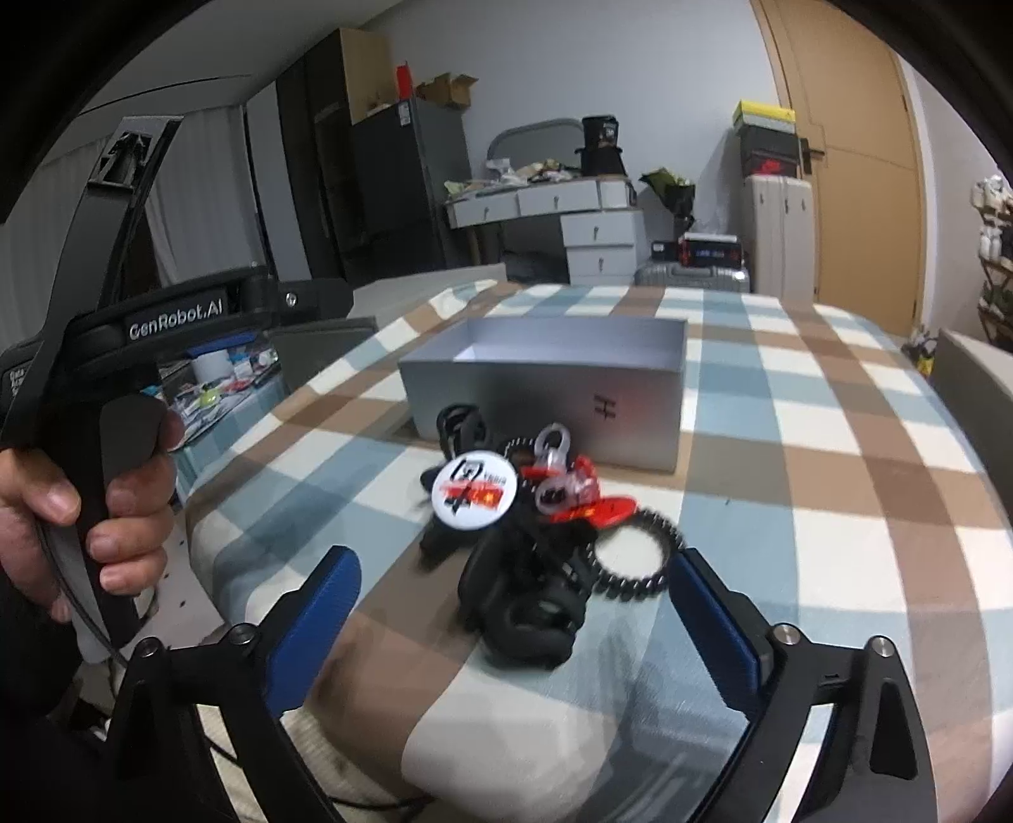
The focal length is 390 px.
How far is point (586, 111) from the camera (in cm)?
155.7
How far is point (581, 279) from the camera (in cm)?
175.4
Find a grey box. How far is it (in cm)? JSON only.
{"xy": [606, 378], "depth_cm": 19.8}
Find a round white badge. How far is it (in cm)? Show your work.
Position in the image: (476, 487)
Endpoints: (450, 526), (498, 454)
Span in the image = sqrt((498 - 450)^2 + (526 - 454)^2) = 87 px
Real span: about 4.3 cm
Distance from the camera = focal length * real span / span in the image = 390 * 4.3 / 87 = 19.3 cm
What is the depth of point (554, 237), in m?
2.029
